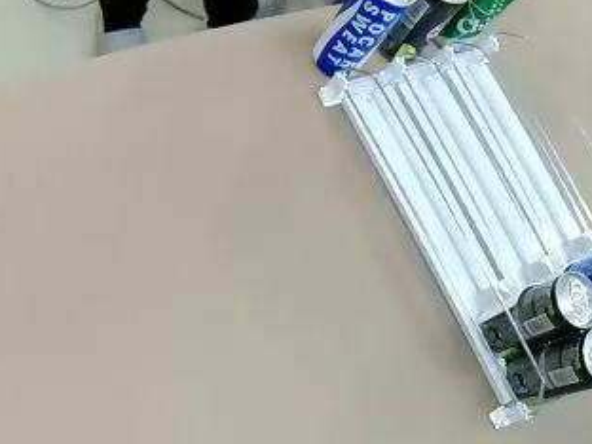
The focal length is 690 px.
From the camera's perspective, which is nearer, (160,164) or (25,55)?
(160,164)

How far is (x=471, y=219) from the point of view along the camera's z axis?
694mm

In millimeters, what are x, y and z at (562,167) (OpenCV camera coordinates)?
(318, -70, 785)

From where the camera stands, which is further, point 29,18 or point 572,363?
point 29,18

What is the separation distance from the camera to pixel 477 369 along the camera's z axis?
641 mm

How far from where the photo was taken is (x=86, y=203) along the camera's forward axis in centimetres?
56.3

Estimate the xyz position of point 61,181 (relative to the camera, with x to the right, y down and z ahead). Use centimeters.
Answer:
(-19.8, -3.8, 56.2)

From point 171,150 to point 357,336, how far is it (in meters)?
0.236

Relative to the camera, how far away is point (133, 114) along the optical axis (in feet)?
1.998

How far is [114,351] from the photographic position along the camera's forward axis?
20.74 inches

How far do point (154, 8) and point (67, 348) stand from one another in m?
1.391

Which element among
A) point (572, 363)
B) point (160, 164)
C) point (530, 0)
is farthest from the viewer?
point (530, 0)

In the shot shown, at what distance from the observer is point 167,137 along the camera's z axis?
0.612 meters

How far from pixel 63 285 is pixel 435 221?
0.359 meters

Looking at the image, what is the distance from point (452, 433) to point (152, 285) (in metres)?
0.304

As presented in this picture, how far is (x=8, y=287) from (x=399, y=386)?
34.9 cm

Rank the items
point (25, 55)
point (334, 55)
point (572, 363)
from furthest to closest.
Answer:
point (25, 55) > point (334, 55) > point (572, 363)

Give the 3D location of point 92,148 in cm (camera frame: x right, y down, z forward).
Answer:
(-17.8, -6.6, 58.3)

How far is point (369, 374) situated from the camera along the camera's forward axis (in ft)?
1.963

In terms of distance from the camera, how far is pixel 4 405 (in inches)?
18.95

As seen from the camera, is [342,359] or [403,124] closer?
[342,359]

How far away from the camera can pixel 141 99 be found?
0.616 m

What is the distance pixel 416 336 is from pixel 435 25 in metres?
0.319
